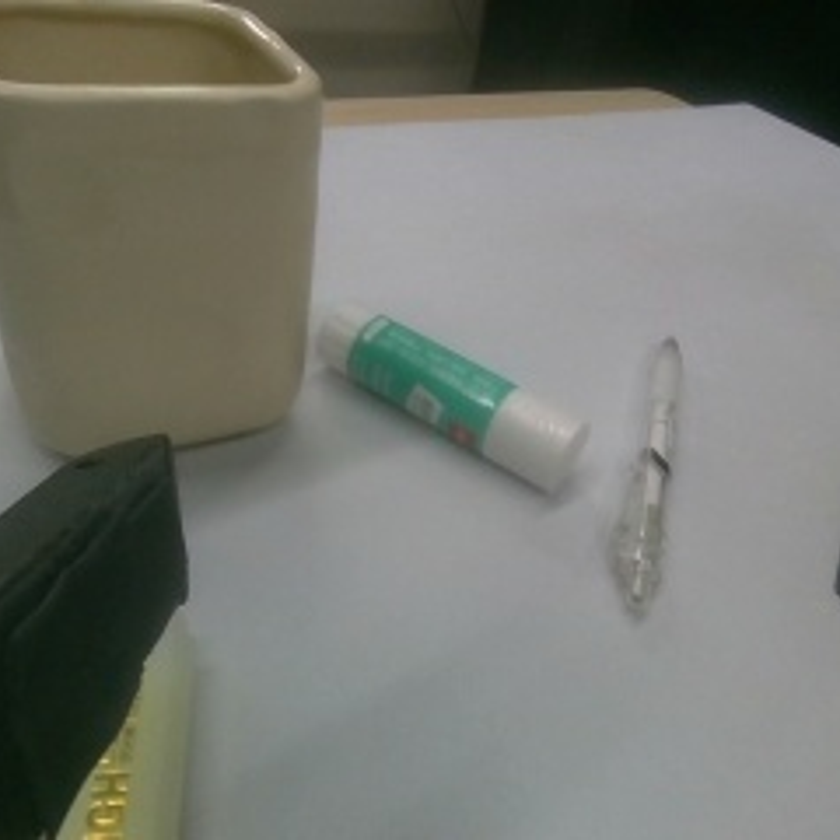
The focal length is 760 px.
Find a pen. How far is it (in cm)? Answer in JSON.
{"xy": [642, 519], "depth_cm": 23.5}
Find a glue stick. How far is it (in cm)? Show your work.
Location: (456, 393)
Opposite edges: (322, 326), (571, 460)
Size in the image = sqrt((571 - 322)^2 + (460 - 326)^2) = 283 px
Real size ≈ 9.7 cm
Depth = focal length * real size / size in the image = 760 * 9.7 / 283 = 26.0 cm
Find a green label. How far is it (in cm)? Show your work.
Location: (404, 365)
Opposite edges: (408, 412), (443, 347)
Size in the image = sqrt((443 - 408)^2 + (412 - 347)^2) = 74 px
Real size ≈ 2.4 cm
Depth = focal length * real size / size in the image = 760 * 2.4 / 74 = 24.6 cm
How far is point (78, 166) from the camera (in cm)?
16.3
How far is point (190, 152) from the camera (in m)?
0.170
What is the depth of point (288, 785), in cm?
16.3
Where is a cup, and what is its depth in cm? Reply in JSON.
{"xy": [134, 103], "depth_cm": 15.9}
